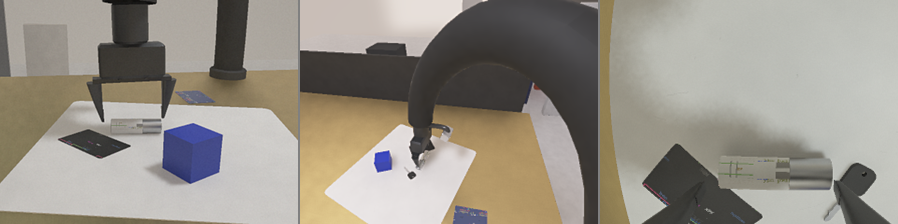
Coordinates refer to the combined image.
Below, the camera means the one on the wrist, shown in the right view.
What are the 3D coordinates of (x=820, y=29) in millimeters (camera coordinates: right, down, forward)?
(40, -48, 128)

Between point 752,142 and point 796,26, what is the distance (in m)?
0.076

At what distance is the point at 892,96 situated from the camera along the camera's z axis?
0.134 metres

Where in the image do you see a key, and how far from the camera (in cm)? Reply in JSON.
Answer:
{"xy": [855, 184], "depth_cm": 15.1}

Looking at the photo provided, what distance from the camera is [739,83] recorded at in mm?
143

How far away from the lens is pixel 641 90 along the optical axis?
15.1 cm

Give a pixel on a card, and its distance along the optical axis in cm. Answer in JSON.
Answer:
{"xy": [715, 203], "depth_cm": 17.1}

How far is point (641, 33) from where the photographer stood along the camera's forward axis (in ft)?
0.457

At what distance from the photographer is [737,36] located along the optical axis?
0.135 m

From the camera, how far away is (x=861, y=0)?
0.120 m

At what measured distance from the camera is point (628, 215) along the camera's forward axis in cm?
18.8

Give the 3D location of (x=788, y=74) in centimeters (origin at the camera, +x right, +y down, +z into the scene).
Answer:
(2.3, -2.3, 13.8)

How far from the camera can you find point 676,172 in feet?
0.543

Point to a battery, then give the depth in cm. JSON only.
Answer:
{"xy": [775, 173], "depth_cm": 13.7}
